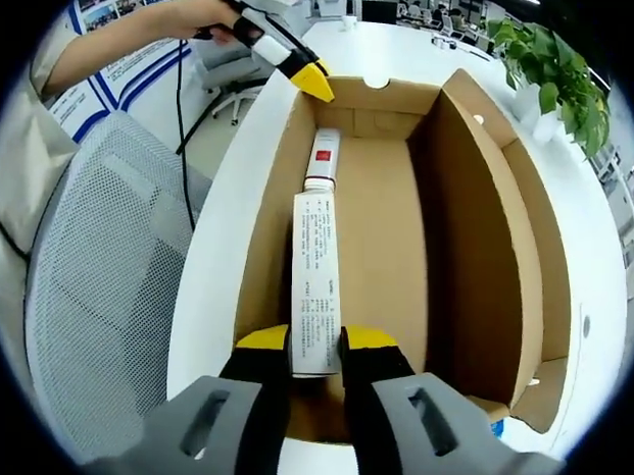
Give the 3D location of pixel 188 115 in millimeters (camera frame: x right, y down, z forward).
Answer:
(-1134, -1067, 1422)

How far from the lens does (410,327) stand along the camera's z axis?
15.7 cm

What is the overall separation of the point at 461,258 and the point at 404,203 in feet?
0.277

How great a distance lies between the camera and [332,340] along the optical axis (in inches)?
4.18

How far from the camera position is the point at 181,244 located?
0.761 feet

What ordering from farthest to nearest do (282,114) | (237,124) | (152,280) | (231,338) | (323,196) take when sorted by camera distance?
1. (237,124)
2. (282,114)
3. (152,280)
4. (231,338)
5. (323,196)

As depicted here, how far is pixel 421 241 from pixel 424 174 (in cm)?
8.5

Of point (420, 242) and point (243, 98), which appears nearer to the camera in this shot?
point (420, 242)

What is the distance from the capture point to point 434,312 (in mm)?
159

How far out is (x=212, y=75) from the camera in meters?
1.259

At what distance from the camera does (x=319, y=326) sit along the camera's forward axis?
11.1 cm

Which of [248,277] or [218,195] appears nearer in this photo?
[248,277]

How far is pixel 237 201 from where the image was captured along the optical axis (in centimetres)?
23.1

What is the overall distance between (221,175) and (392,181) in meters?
0.211

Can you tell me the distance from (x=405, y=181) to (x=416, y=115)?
0.277ft

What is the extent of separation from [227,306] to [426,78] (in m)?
0.574

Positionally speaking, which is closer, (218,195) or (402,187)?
(402,187)

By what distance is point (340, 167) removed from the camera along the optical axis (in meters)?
0.232

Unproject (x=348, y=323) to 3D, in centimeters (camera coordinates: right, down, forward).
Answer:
(2.6, 7.1, 16.5)

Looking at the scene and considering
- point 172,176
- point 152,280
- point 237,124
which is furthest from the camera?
point 237,124

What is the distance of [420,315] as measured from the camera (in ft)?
0.527

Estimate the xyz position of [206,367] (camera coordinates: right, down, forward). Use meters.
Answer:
(-0.104, 0.124, 0.157)

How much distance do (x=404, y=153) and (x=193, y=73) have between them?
79.17 inches
